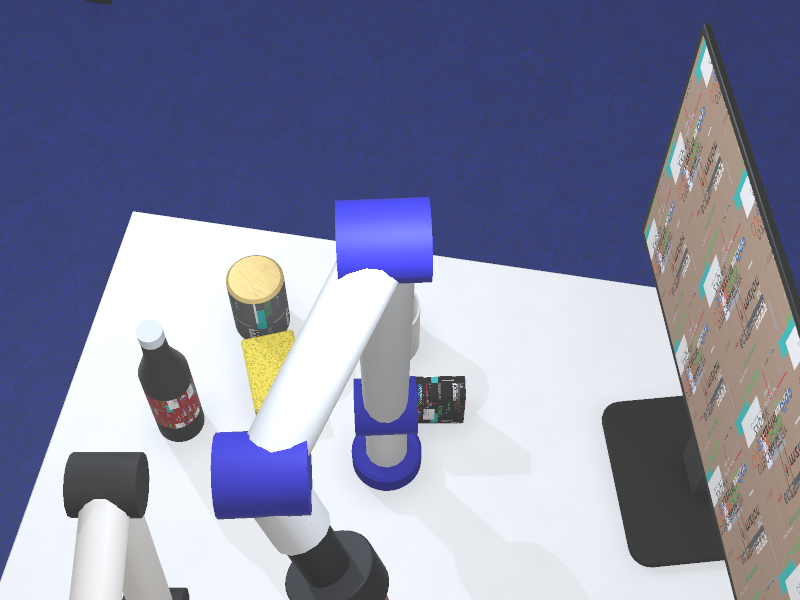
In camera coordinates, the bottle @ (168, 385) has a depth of 4.6 ft.
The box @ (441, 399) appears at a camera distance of 4.9 ft.
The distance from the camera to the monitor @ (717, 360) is 4.3 ft.
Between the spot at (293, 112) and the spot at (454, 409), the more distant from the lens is the spot at (293, 112).
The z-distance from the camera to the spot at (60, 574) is 4.7 ft.
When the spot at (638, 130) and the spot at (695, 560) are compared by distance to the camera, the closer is the spot at (695, 560).
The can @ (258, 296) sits 5.0 ft from the camera.
